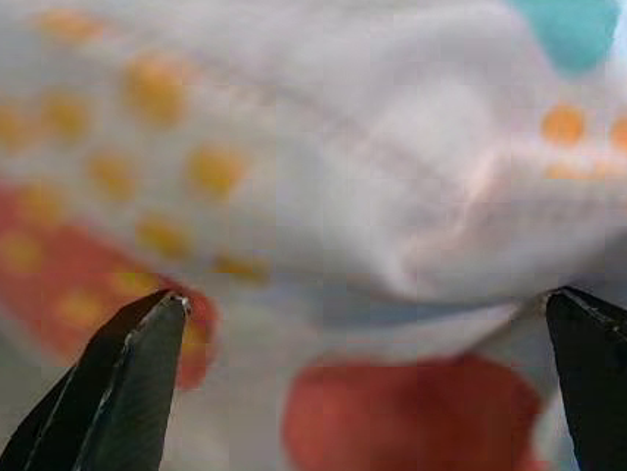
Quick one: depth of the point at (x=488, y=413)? ~4.6 inches
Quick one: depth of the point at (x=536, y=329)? ~4.3 inches
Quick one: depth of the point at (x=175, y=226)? ~4.1 inches
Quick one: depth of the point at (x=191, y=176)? ~3.9 inches
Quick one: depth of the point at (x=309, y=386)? ~4.8 inches
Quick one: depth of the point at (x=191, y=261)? ~4.2 inches
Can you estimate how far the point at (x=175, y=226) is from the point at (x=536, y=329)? ~2.6 inches
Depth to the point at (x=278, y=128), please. ~3.6 inches
